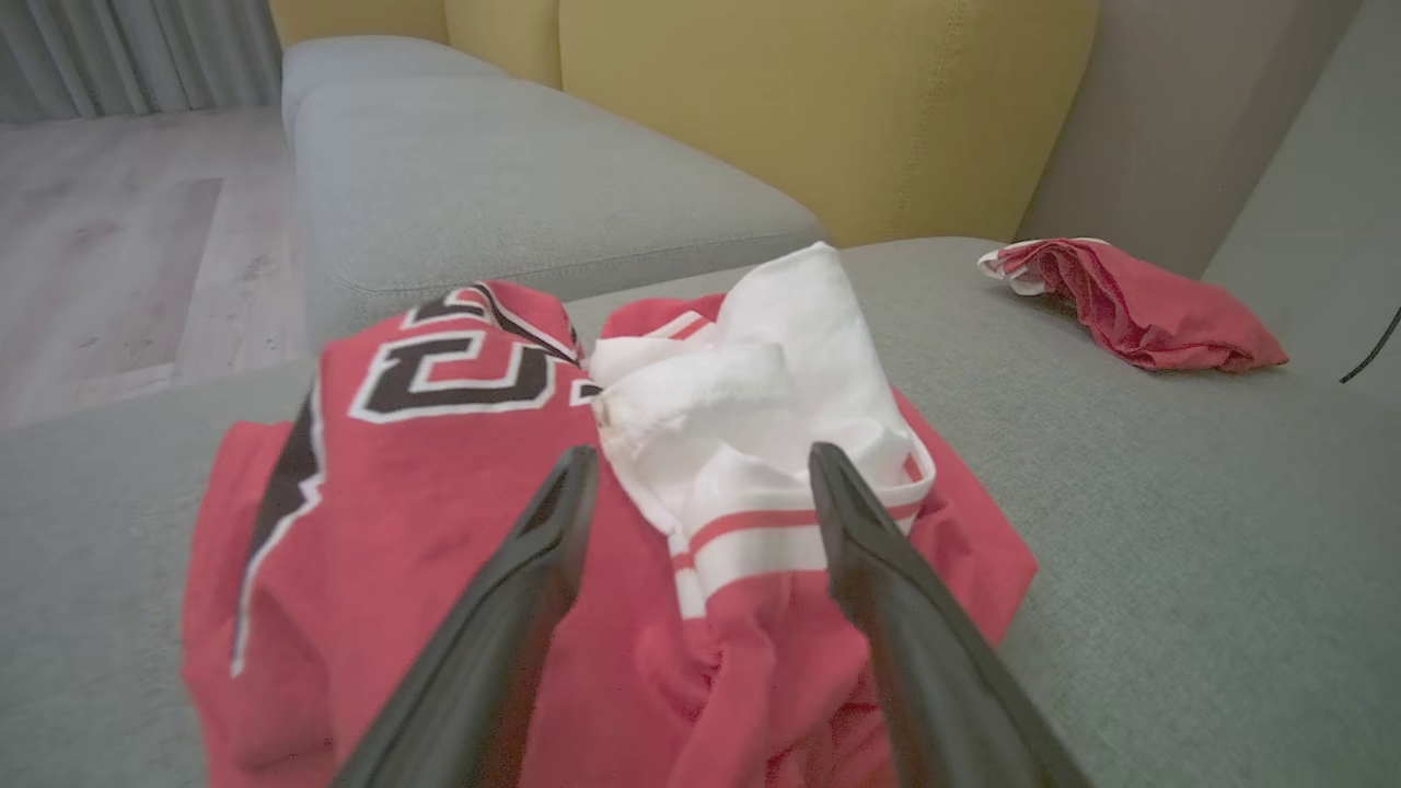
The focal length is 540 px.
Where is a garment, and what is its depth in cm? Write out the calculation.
Location: (1169, 321)
Edges: (1115, 354), (1151, 264)
Size in the image = √((1151 − 1115)² + (354 − 264)²) = 97 px
Actual size ≈ 6.2 cm
Depth = focal length × actual size / size in the image = 540 × 6.2 / 97 = 34.5 cm
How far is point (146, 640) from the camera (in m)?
0.143
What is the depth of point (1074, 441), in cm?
26.9
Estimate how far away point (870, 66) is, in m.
0.606
